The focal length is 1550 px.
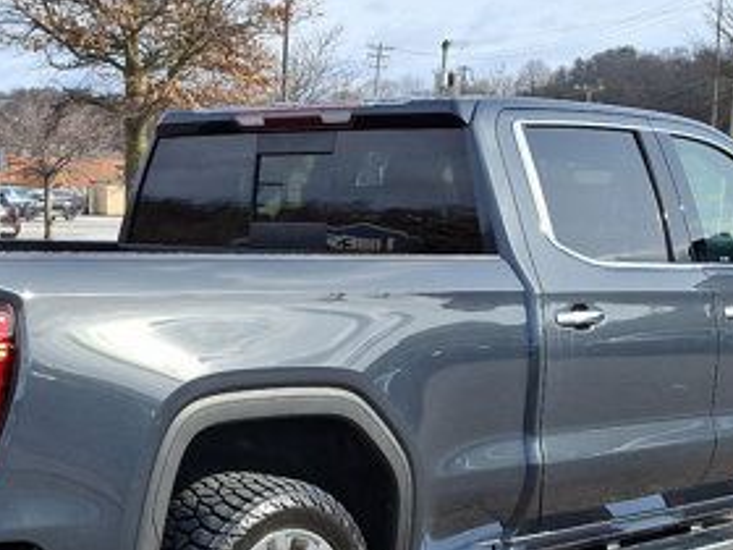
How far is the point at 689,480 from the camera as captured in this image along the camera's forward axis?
547 centimetres

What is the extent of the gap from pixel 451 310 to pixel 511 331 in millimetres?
261

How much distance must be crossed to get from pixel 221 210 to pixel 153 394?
2.03 m

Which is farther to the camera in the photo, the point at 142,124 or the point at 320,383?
the point at 142,124

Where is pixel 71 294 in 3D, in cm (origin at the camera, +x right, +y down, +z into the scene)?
(-68, 4, 354)

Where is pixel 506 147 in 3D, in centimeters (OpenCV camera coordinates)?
(44, -40, 499)

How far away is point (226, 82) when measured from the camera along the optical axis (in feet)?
88.4

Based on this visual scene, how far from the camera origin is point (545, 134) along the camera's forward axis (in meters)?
5.17

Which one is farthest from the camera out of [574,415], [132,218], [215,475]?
[132,218]

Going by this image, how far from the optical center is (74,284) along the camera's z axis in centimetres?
356

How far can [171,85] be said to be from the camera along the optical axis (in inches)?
1028

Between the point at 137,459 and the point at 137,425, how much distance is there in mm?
82

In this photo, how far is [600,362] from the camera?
16.4 feet

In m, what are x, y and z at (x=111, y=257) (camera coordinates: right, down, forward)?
(-0.61, -0.04, 3.67)

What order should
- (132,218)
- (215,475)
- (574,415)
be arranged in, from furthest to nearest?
(132,218)
(574,415)
(215,475)

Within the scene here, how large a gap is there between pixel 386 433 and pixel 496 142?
115cm

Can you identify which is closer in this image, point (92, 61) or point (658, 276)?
point (658, 276)

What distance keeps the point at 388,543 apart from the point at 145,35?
74.0 ft

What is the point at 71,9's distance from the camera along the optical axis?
25.9 m

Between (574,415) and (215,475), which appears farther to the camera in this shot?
(574,415)

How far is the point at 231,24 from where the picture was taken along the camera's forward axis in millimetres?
26338

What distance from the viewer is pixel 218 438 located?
4127 mm

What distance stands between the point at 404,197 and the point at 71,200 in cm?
7188
